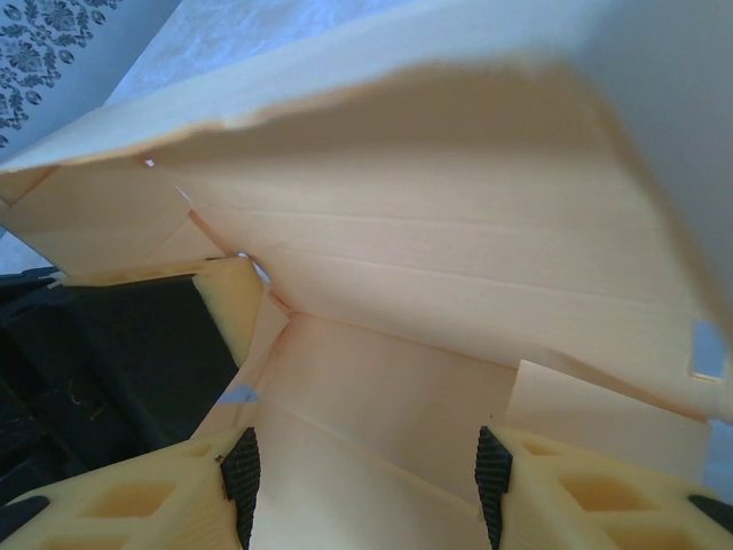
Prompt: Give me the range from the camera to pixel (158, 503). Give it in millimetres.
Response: ~72 mm

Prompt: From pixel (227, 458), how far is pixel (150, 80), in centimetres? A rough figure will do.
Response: ~48 cm

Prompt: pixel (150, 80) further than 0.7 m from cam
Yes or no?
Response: No

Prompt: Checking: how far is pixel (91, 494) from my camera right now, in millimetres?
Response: ~65 mm

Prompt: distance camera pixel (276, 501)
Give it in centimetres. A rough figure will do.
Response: ~18 cm

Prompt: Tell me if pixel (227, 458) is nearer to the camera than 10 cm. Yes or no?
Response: Yes

